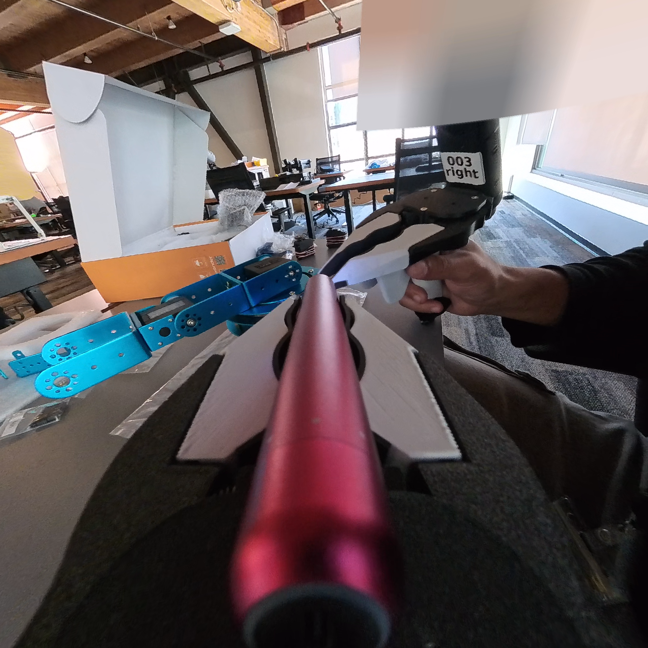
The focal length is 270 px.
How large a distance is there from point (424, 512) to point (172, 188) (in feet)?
2.900

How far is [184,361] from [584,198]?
3.469m

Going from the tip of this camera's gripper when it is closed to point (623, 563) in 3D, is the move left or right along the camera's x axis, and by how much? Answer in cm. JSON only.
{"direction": "right", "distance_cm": 24.1}

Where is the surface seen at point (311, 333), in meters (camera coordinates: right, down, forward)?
(-0.004, 0.003, 0.095)

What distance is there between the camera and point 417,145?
6.090ft

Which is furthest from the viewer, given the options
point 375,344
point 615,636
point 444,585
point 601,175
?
point 601,175

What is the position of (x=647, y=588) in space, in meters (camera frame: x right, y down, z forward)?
(0.241, 0.197, 0.203)

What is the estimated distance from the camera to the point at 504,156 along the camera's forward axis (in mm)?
4688

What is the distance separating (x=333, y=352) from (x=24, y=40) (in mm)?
8053

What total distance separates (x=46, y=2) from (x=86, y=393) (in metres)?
6.504

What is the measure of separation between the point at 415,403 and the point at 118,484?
0.238ft

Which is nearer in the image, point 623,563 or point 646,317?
point 623,563

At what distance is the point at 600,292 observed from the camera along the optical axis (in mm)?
274

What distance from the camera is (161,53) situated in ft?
16.226

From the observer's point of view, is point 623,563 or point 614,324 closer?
point 623,563

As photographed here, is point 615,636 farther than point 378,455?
Yes

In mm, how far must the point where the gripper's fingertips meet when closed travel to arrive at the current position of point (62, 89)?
512

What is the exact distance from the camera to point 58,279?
3497mm

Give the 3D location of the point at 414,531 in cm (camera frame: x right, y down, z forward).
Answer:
(1.6, 3.6, 4.7)

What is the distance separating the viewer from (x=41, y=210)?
13.456 feet

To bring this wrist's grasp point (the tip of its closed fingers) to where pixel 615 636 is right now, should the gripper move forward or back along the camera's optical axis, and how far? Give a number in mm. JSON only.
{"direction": "forward", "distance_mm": 51}

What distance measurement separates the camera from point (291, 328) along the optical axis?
107mm

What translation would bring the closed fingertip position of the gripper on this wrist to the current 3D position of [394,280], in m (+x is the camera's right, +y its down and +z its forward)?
(0.061, -0.023, 0.080)

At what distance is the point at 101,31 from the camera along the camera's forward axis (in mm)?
4221

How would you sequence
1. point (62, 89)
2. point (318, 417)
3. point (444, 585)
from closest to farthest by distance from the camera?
1. point (444, 585)
2. point (318, 417)
3. point (62, 89)

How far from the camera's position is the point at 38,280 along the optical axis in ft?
3.428

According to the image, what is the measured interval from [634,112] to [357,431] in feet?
10.557
